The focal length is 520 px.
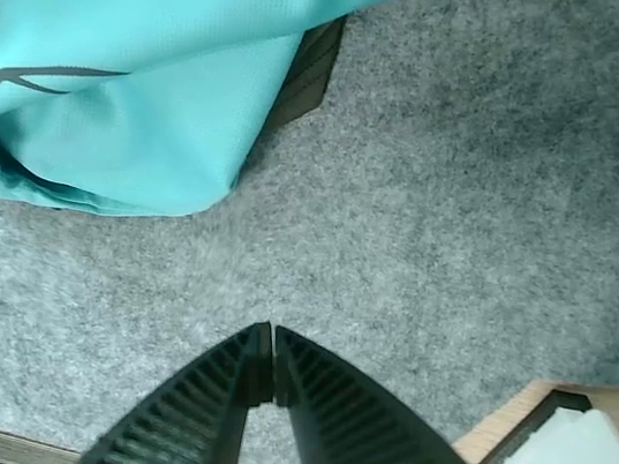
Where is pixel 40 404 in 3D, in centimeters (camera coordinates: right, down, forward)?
(-14.5, 9.3, 27.8)

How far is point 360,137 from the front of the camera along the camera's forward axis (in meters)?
0.215

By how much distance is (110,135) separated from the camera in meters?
0.201

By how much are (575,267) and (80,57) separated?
0.633 feet

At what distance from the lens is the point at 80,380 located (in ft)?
0.882

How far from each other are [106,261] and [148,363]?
5.4cm

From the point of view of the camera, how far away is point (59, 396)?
27.4 cm

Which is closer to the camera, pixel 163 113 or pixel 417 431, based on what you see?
pixel 417 431

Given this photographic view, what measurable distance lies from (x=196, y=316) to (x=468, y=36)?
0.167 m

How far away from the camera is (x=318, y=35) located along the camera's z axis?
0.664ft

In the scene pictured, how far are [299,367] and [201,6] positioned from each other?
0.109m

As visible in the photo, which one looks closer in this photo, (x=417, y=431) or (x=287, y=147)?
(x=417, y=431)

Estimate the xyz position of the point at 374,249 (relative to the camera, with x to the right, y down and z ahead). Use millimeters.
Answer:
(27, 8, 222)

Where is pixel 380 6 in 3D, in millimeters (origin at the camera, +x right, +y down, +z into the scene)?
(27, -86, 205)

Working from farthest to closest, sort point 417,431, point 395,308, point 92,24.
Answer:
point 395,308 > point 92,24 > point 417,431

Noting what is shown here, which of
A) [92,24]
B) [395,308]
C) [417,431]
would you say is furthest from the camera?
[395,308]

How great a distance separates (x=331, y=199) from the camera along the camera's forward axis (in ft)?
0.730

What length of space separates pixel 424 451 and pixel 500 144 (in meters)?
0.146

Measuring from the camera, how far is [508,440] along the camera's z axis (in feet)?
0.734

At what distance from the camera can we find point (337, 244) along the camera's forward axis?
22.5cm

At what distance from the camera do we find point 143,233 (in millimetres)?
246

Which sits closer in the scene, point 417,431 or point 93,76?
point 417,431

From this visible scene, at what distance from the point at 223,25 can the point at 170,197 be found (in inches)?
3.20
